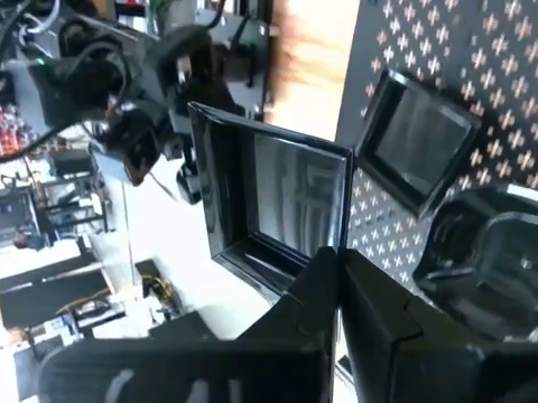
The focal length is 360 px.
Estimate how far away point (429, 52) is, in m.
0.205
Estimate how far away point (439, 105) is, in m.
0.189
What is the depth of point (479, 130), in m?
0.178
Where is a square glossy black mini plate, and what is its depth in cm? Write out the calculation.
Position in the image: (416, 144)
Edge pixels: (382, 186), (438, 94)
Size in the image = √((438 - 382)² + (186 - 94)²) = 108 px
Real size ≈ 6.2 cm
Depth = focal length · real size / size in the image = 360 · 6.2 / 108 = 20.7 cm
